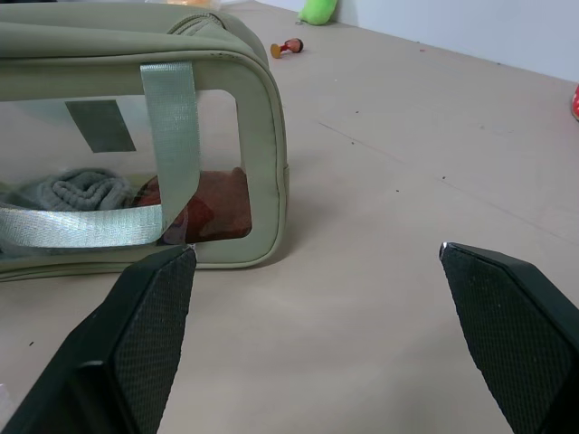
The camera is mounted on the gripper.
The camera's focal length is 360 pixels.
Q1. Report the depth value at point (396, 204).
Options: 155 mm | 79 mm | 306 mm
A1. 306 mm

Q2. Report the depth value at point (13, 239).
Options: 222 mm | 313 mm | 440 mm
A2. 222 mm

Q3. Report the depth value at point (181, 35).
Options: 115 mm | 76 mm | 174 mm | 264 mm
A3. 174 mm

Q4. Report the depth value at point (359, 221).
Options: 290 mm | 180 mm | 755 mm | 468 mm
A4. 290 mm

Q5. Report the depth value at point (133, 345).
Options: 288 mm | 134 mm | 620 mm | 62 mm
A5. 62 mm

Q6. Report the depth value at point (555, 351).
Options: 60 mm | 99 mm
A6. 60 mm

